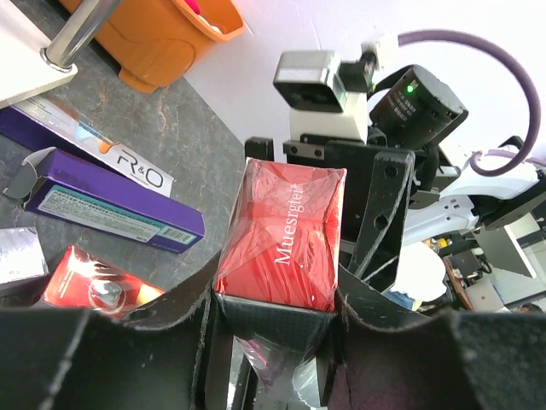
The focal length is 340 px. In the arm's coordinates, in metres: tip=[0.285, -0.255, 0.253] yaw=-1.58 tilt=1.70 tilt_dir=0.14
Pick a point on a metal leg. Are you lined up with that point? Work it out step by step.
Metal leg: at (91, 13)
Going straight down, the gripper lands at: (36, 396)
Offset right in the image ≈ -0.156 m, after correcting for the viewing angle (in raw pixels, the point is right of the landing spot)
Offset up in the image ≈ 0.257 m
Image right, in the arm's axes = (cos(yaw), sin(yaw)) = (cos(-1.58), sin(-1.58)) = (-0.009, -1.000)
Image up, in the arm's axes = (-sin(yaw), cos(yaw)) = (1.000, -0.009)
Move = offset right * image right + offset up * image up = -0.156 * (-0.009, -1.000) + 0.257 * (1.000, -0.009) = (0.258, 0.154) m
Target = tip + move = (0.285, -0.255) + (0.258, 0.154) = (0.543, -0.101) m
Length of the move = sqrt(0.258^2 + 0.154^2) = 0.300 m
Lined up (within 0.02 m)? 0.300 >= 0.02, so no
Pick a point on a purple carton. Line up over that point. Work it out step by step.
Purple carton: at (61, 187)
Going straight down, the gripper lands at: (36, 396)
Offset right in the image ≈ -0.079 m, after correcting for the viewing angle (in raw pixels, the point is right of the landing spot)
Offset up in the image ≈ 0.145 m
Image right, in the arm's axes = (cos(yaw), sin(yaw)) = (cos(-1.58), sin(-1.58)) = (-0.009, -1.000)
Image up, in the arm's axes = (-sin(yaw), cos(yaw)) = (1.000, -0.009)
Move = offset right * image right + offset up * image up = -0.079 * (-0.009, -1.000) + 0.145 * (1.000, -0.009) = (0.146, 0.078) m
Target = tip + move = (0.285, -0.255) + (0.146, 0.078) = (0.431, -0.177) m
Length of the move = sqrt(0.146^2 + 0.078^2) = 0.166 m
Already lined up (within 0.02 m)? 0.166 >= 0.02, so no
